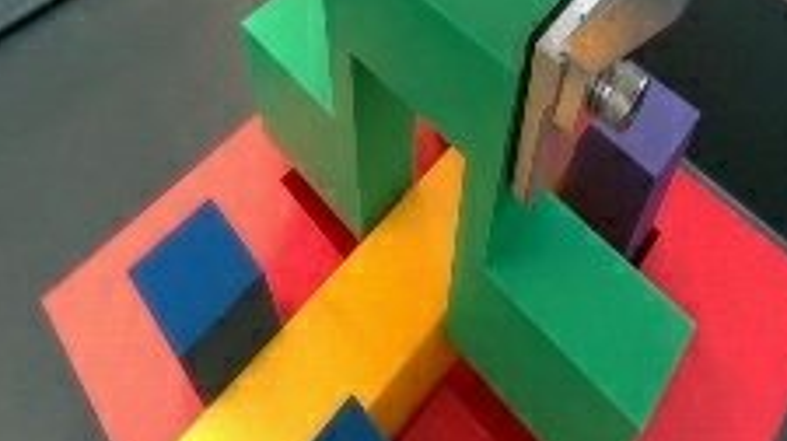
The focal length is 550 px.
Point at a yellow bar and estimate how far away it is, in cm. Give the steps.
Position in the image: (376, 334)
Edges: (288, 324), (405, 424)
Apparent size = √((405 - 288)² + (424 - 324)²) = 154 px
Physical size ≈ 5.0 cm
Depth = focal length × physical size / apparent size = 550 × 5.0 / 154 = 17.9 cm
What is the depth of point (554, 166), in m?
0.128
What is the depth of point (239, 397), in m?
0.171
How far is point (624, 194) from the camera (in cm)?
19.1
